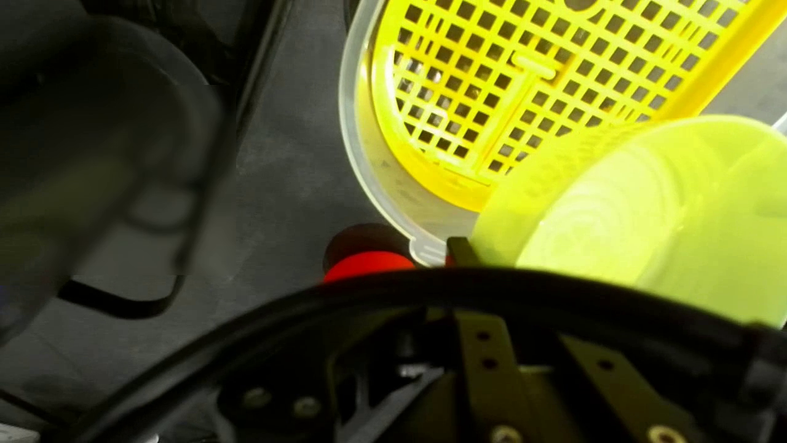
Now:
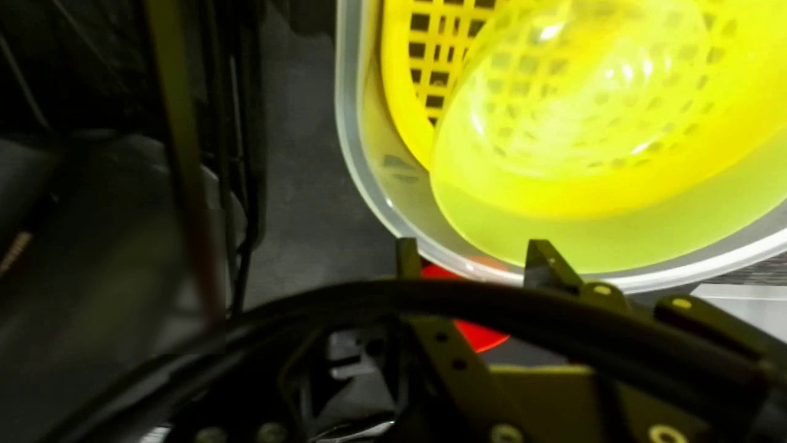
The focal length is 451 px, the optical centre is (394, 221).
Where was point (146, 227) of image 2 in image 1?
[144, 125]
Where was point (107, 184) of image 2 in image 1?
[123, 78]
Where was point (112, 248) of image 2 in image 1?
[114, 128]
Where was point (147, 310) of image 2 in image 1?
[125, 193]
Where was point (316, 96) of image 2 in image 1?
[308, 77]
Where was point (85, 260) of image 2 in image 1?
[90, 127]
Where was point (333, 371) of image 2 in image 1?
on the gripper
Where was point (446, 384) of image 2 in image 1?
on the gripper
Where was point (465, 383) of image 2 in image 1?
on the gripper
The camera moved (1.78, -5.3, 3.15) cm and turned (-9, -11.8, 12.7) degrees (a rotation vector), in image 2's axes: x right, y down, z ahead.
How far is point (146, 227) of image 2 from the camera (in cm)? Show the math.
Match in image 1: (144, 125)
Lens distortion: small
Without the rotation = (144, 125) rotated by (9, 11.8, -12.7) degrees = (226, 106)
Shift in y = 106 - 227 = -121 px
Pixels from centre = 106 - 221 = -115 px
Depth = (focal length × move down - pixels from centre × move ahead) / shift = (451 × (-5.3) - (-115) × 3.15) / (-121) = (-2390.3 - (-362.25)) / (-121) = -2028.05 / (-121) = 16.8 cm
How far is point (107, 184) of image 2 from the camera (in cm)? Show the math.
Match in image 1: (123, 78)
Lens distortion: small
Without the rotation = (123, 78) rotated by (9, 11.8, -12.7) degrees = (196, 67)
Shift in y = 67 - 184 = -117 px
Pixels from centre = 67 - 221 = -154 px
Depth = (focal length × move down - pixels from centre × move ahead) / shift = (451 × (-5.3) - (-154) × 3.15) / (-117) = (-2390.3 - (-485.1)) / (-117) = -1905.2 / (-117) = 16.3 cm
